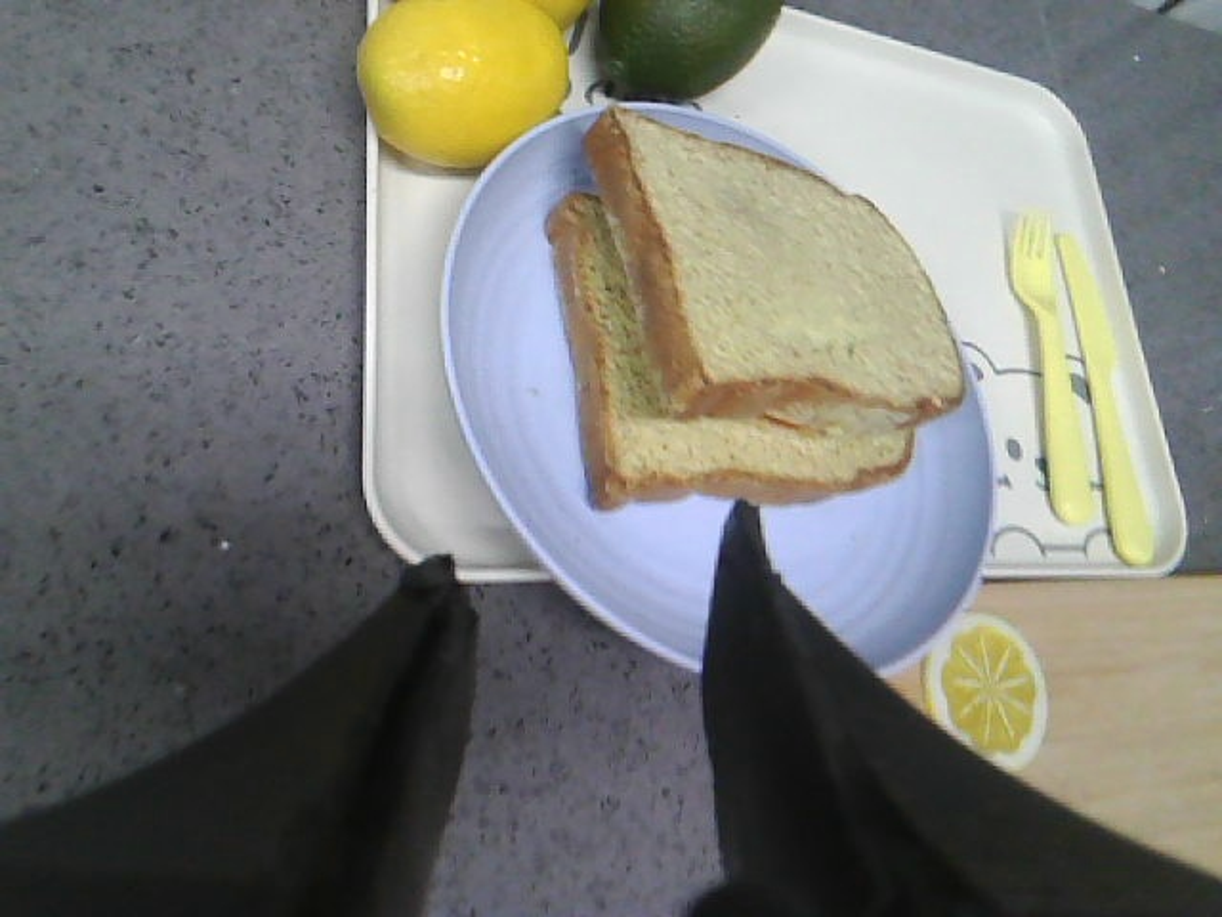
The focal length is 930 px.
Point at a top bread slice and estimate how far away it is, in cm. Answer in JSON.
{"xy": [787, 304], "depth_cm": 29.8}
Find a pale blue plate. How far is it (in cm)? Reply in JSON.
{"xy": [884, 562], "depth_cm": 34.3}
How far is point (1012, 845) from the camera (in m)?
0.064
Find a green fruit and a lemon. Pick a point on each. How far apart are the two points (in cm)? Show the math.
Green fruit: at (659, 48), depth ≈ 36.0 cm
Lemon: at (455, 75), depth ≈ 29.9 cm
Gap in the image plane ≈ 7.5 cm
Depth gap = 36.0 − 29.9 = 6.1 cm
Straight-line distance = √(gap in the image plane² + depth gap²) = √(7.5² + 6.1²) = 9.7 cm
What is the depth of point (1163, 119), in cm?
57.8
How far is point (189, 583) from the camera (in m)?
0.267
